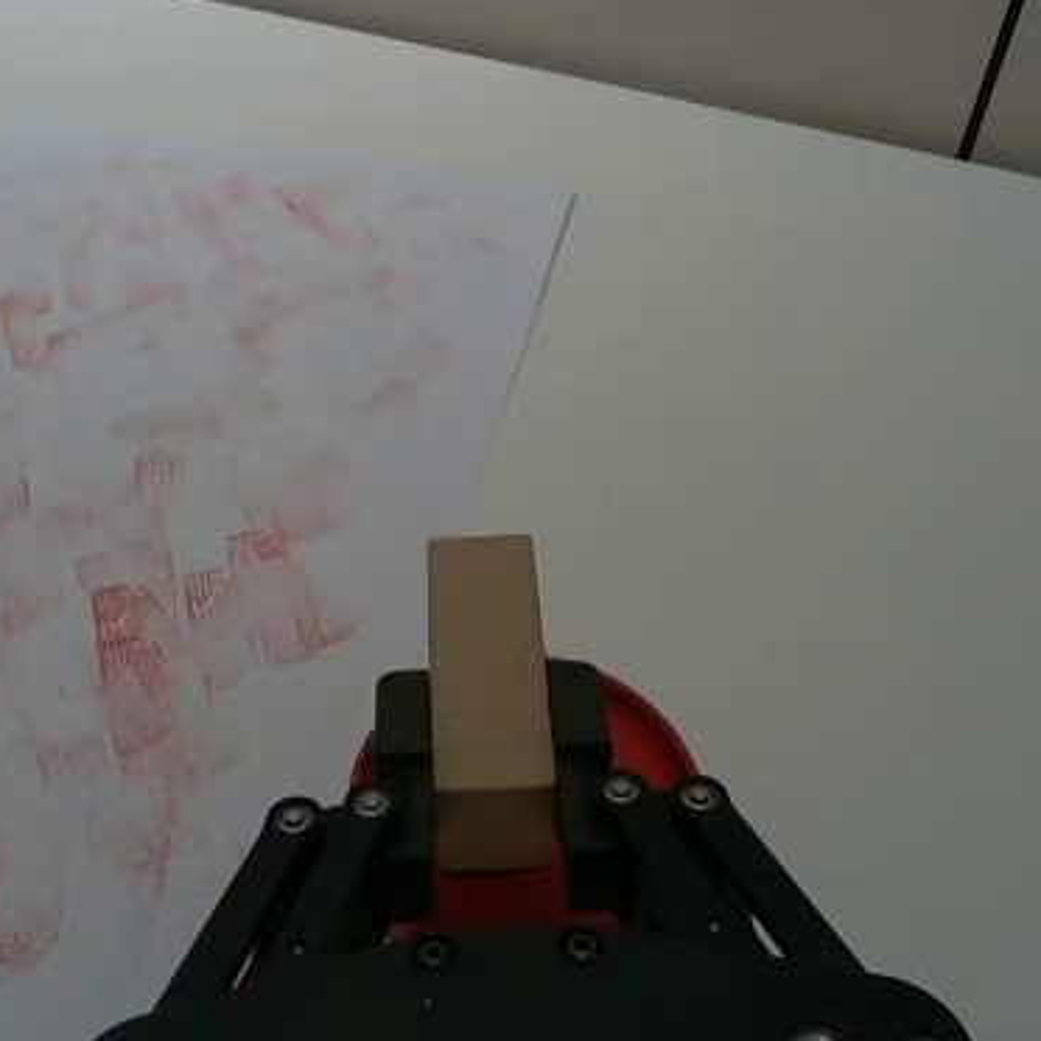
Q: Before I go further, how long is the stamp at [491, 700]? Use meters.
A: 0.050 m
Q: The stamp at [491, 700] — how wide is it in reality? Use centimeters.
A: 1.7 cm
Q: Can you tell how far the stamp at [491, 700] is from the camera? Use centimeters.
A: 16.3 cm
